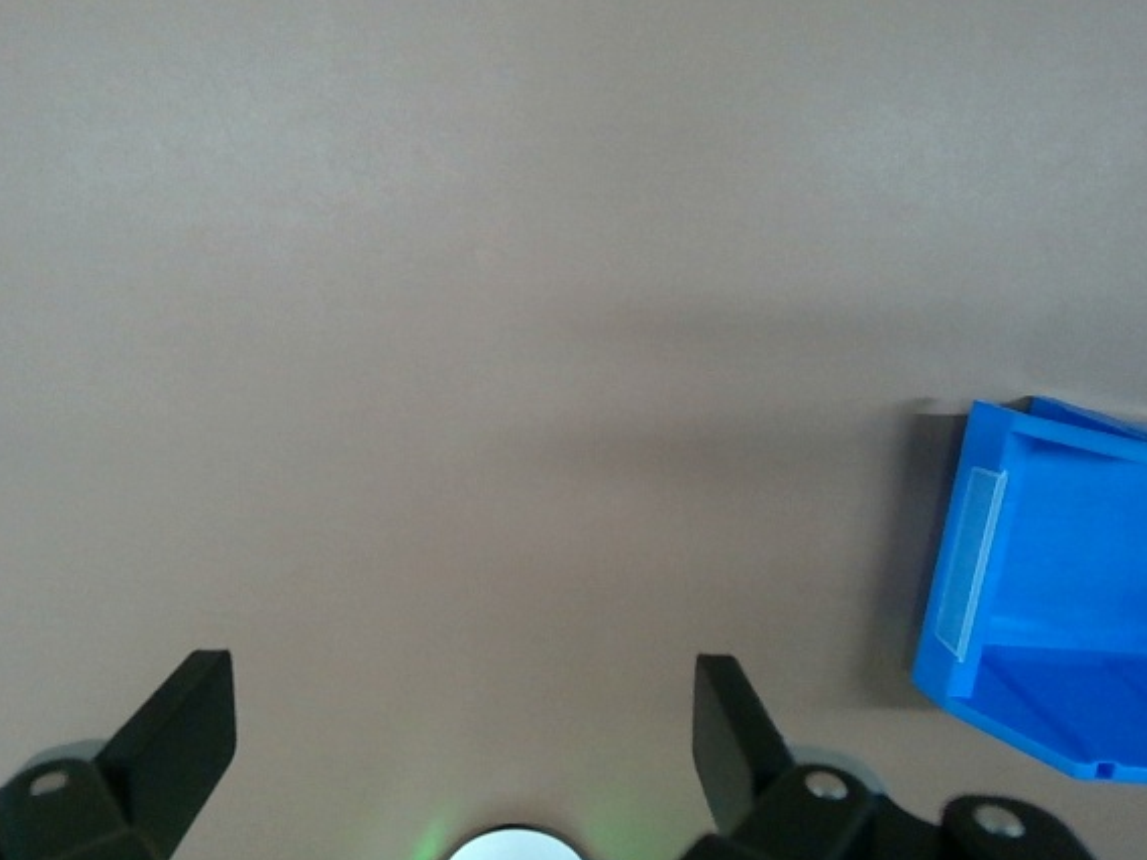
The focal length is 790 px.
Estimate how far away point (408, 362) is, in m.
0.623
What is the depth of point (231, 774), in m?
0.707
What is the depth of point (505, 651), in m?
0.679
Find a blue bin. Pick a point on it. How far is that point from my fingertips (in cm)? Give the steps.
Where the fingertips would meet: pixel (466, 704), depth ≈ 16.4 cm
Blue bin: pixel (1036, 651), depth ≈ 67.2 cm
Ahead = object depth - fingertip depth = 67.2 - 16.4 = 50.8 cm
Right of the fingertips ≈ 46.3 cm
Down from the fingertips ≈ 14.8 cm
Distance = √(ahead² + right² + down²) = √(50.8² + 46.3² + 14.8²) = 70.3 cm
